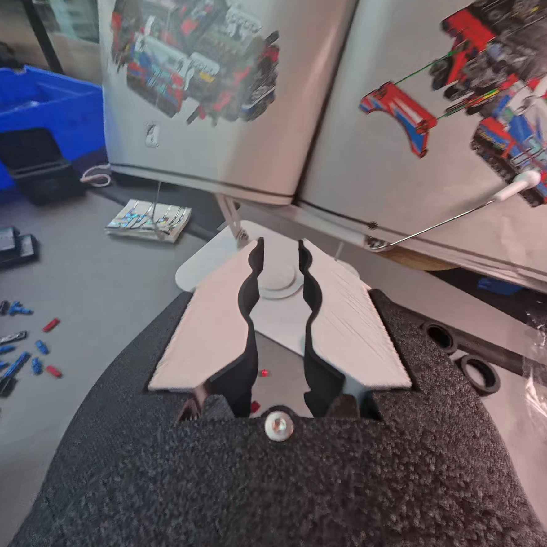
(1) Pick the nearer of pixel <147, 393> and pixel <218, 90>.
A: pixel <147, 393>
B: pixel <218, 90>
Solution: A: pixel <147, 393>
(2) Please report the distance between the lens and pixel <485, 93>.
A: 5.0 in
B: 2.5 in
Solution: A: 5.0 in
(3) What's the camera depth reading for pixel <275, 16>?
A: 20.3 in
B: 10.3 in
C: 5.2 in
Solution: C: 5.2 in
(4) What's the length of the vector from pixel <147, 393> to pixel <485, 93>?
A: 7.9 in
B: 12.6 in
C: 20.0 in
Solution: A: 7.9 in
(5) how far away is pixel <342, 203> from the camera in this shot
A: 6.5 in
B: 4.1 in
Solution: A: 6.5 in
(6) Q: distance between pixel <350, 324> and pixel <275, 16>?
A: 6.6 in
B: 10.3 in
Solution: A: 6.6 in
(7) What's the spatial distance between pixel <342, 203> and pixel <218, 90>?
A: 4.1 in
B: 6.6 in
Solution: A: 4.1 in
